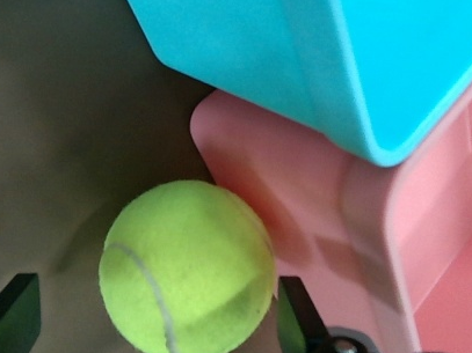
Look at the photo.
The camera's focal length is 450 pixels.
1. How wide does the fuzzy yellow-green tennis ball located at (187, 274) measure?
0.063 m
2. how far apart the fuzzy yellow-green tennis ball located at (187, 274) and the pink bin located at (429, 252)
0.313 m
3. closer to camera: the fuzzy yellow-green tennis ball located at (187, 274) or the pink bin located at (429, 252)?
the fuzzy yellow-green tennis ball
